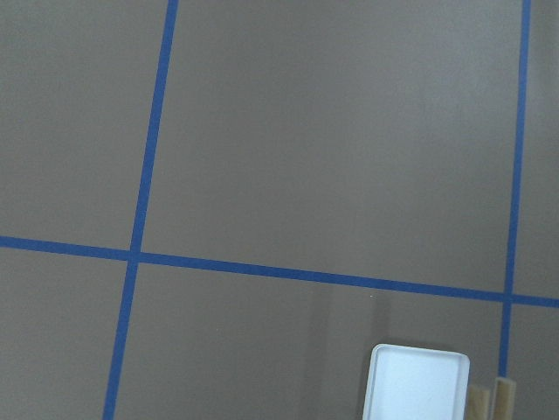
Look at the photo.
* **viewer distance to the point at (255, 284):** 406 mm
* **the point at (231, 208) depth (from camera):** 408 mm
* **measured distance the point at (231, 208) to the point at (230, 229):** 21 mm
